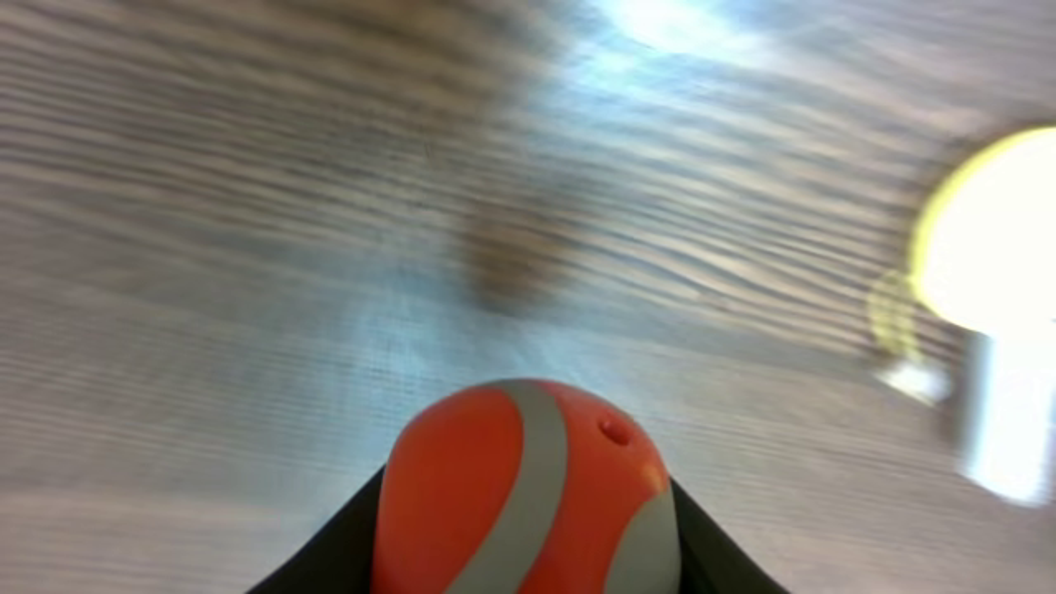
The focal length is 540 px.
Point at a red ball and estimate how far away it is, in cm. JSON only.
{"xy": [525, 509], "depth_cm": 6.3}
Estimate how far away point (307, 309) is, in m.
0.137
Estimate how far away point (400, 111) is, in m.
0.116
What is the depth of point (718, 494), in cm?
17.5
